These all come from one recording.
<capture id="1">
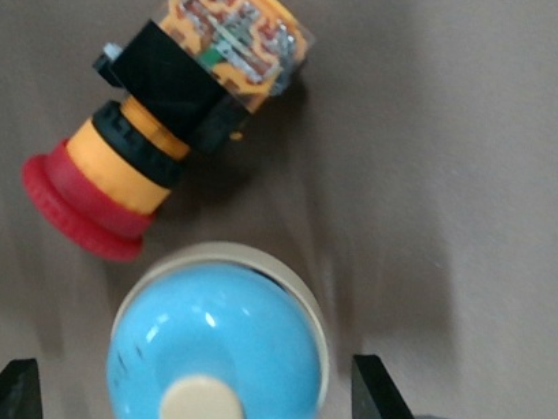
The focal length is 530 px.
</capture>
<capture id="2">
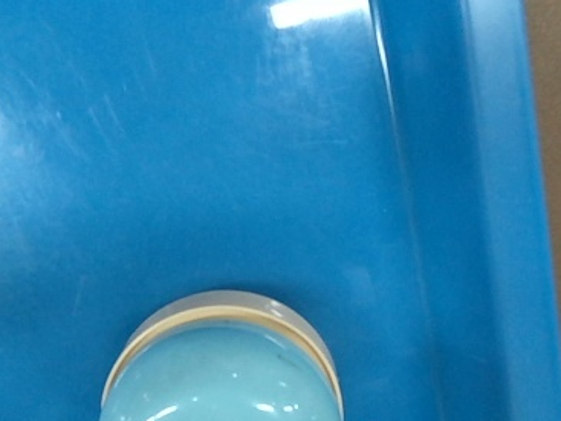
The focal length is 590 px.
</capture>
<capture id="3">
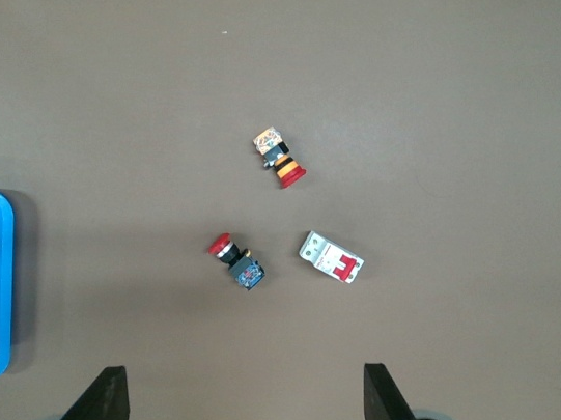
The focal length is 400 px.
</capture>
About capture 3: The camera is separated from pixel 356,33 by 54.1 cm.
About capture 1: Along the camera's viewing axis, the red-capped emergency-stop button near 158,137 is 12.6 cm out.
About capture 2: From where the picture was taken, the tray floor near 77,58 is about 15.2 cm away.
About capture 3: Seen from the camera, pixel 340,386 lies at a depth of 58.1 cm.
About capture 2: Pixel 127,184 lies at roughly 15.8 cm from the camera.
